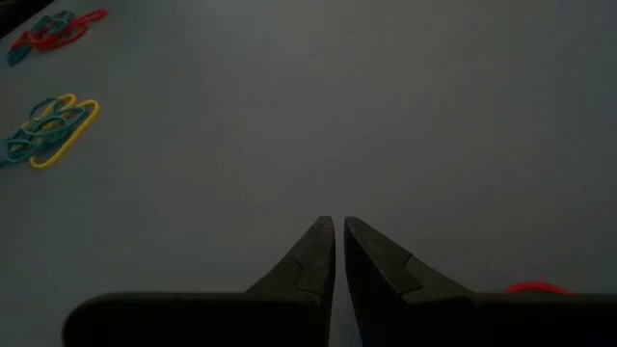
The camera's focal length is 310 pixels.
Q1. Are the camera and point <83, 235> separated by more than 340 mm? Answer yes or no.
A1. no

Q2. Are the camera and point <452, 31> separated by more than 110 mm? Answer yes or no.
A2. yes

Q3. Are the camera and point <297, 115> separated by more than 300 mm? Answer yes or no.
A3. no

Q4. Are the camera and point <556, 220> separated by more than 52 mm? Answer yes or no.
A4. yes

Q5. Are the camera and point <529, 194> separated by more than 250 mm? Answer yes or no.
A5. no

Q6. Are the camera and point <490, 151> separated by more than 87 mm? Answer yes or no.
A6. yes

